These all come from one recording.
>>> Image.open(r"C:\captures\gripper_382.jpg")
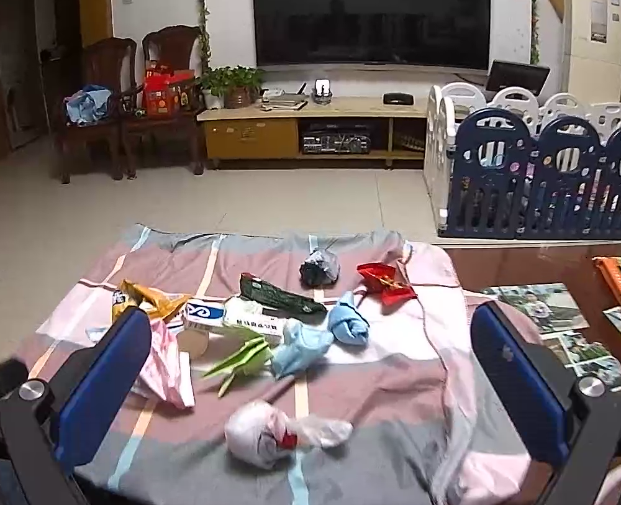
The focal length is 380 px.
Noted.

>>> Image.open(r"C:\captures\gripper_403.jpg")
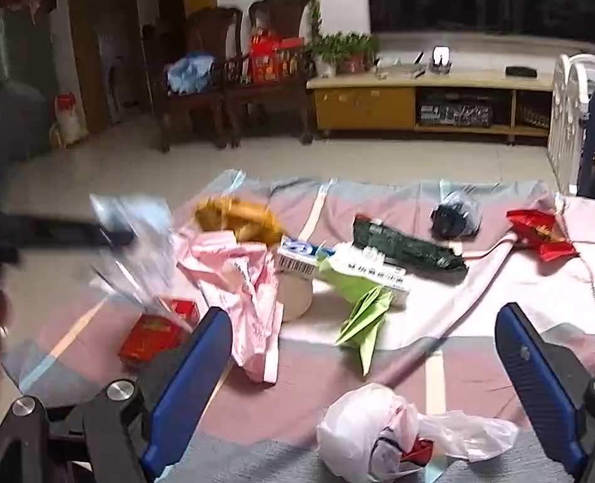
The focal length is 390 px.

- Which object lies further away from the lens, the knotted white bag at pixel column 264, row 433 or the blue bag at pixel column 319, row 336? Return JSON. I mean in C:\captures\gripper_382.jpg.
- {"answer": "blue bag"}
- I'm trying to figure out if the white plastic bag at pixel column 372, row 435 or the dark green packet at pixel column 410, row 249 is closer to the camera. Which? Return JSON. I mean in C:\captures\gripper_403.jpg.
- {"answer": "white plastic bag"}
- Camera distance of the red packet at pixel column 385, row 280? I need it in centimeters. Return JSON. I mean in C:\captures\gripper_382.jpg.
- {"answer_cm": 58.8}
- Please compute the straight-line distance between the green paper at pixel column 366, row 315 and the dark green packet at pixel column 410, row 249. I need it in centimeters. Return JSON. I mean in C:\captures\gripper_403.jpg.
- {"answer_cm": 11.9}
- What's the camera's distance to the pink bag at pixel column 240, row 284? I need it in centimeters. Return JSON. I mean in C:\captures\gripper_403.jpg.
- {"answer_cm": 34.7}
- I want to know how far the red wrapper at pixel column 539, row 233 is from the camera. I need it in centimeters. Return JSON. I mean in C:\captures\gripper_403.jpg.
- {"answer_cm": 38.0}
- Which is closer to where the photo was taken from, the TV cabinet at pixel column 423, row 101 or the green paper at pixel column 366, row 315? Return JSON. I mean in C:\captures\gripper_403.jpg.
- {"answer": "green paper"}
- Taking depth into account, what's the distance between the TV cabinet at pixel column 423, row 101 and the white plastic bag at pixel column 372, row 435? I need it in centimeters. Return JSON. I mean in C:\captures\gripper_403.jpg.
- {"answer_cm": 219.7}
